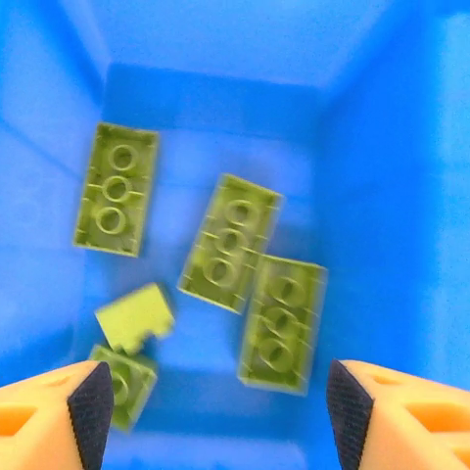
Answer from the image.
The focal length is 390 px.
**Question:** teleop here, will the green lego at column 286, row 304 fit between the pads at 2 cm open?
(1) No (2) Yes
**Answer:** (1) No

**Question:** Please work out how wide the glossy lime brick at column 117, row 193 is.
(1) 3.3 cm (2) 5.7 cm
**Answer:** (1) 3.3 cm

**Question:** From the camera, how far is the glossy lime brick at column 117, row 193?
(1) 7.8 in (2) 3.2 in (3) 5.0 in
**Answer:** (1) 7.8 in

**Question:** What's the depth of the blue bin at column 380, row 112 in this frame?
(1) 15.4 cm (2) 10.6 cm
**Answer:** (1) 15.4 cm

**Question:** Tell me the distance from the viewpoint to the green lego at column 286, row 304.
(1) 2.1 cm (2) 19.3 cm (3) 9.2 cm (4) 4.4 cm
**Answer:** (2) 19.3 cm

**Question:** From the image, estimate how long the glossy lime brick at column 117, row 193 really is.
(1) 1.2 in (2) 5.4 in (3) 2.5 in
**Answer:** (3) 2.5 in

